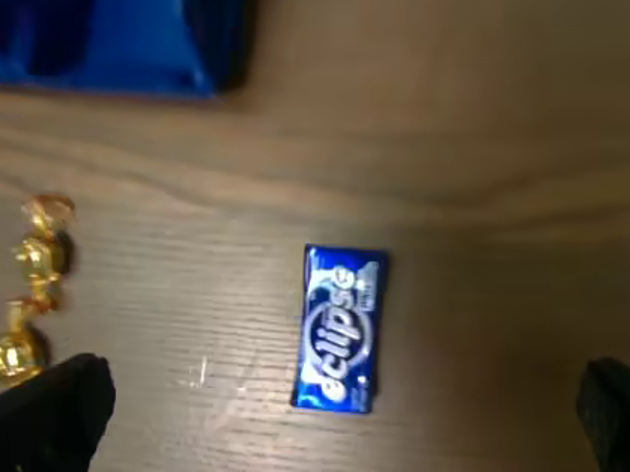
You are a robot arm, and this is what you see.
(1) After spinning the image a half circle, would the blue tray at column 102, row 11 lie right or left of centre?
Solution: right
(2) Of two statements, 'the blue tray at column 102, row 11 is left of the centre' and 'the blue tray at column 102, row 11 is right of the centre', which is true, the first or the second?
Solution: the first
